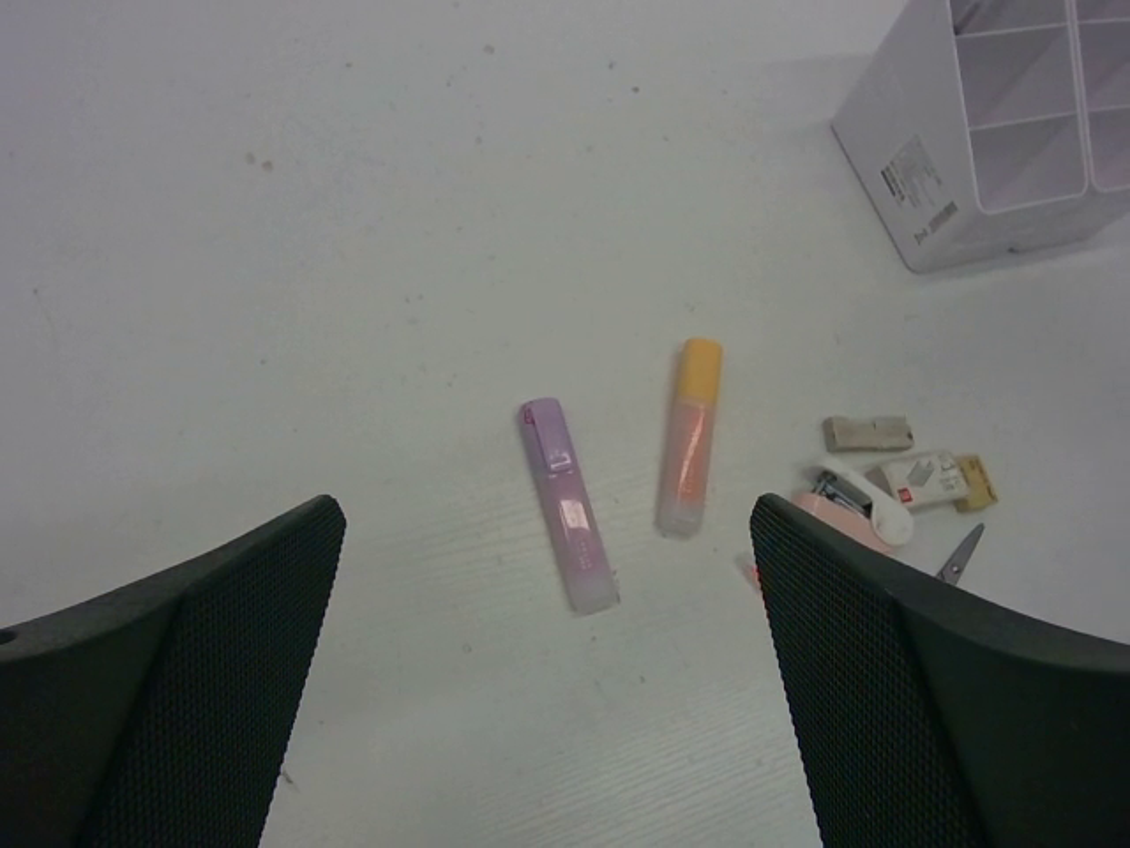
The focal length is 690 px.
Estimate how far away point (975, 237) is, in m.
0.46
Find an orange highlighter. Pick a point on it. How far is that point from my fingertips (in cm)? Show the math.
Where the fingertips would meet: at (537, 543), depth ≈ 14.8 cm
Orange highlighter: at (700, 366), depth ≈ 40.5 cm
Forward = object depth - fingertip depth = 40.5 - 14.8 = 25.7 cm
Right of the fingertips ≈ 8.1 cm
Down from the fingertips ≈ -6.1 cm
Distance = √(forward² + right² + down²) = √(25.7² + 8.1² + (-6.1)²) = 27.6 cm
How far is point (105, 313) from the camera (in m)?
0.37
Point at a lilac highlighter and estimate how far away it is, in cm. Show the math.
Location: (590, 583)
Opposite edges: (534, 402), (598, 610)
Size in the image = √((598 - 534)² + (610 - 402)²) = 218 px
Actual size ≈ 11.6 cm
Distance from the camera = focal length × actual size / size in the image = 690 × 11.6 / 218 = 36.7 cm
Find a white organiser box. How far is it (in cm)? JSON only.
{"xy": [982, 131], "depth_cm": 42.4}
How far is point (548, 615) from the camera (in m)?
0.35
